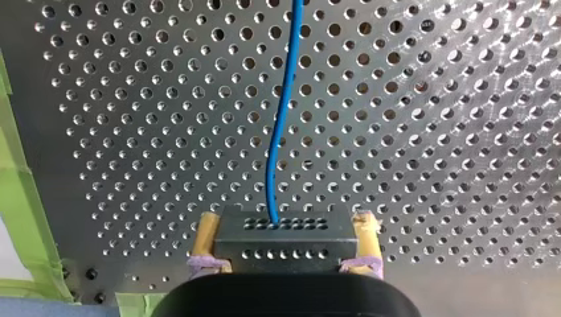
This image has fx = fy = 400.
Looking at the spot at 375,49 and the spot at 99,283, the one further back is the spot at 99,283.
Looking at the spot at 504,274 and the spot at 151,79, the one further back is the spot at 504,274.
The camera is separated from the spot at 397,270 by 35.2 cm.
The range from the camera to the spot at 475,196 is 31.8 cm.
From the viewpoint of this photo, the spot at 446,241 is 33.4 cm away.
